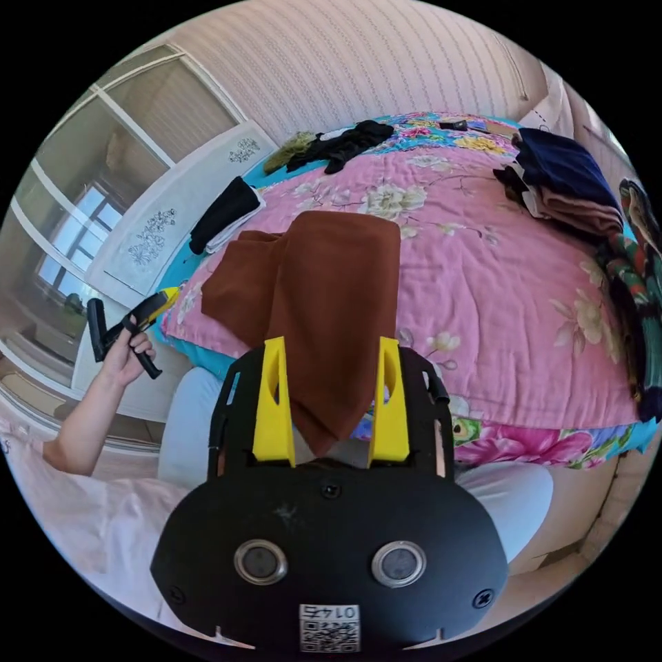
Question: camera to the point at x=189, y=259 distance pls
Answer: 70.4 cm

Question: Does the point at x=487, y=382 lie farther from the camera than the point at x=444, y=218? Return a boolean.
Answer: false

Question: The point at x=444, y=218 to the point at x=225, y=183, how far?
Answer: 137.3 cm

